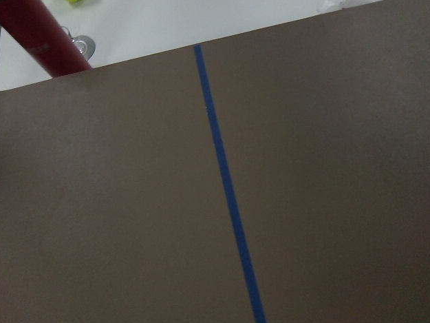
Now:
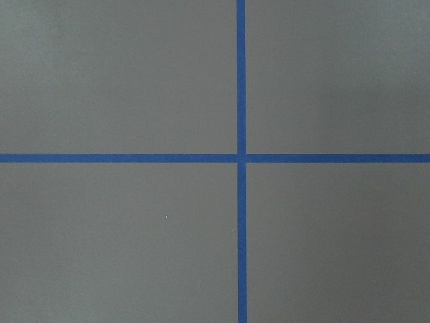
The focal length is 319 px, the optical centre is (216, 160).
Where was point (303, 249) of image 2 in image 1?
out of view
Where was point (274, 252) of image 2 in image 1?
out of view
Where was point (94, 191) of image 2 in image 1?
out of view
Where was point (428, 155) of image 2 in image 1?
out of view
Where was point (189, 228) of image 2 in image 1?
out of view
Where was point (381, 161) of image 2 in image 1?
out of view
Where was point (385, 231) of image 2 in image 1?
out of view
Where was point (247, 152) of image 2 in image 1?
out of view
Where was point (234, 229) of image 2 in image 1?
out of view
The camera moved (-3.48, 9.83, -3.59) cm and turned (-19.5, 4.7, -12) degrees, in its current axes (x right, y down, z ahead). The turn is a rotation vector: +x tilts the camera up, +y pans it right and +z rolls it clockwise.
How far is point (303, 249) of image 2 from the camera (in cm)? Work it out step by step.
In image 1: out of view, so can't triangulate
Depth ≈ 36.6 cm
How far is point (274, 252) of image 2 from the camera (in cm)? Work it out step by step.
In image 1: out of view, so can't triangulate
Depth ≈ 36.6 cm
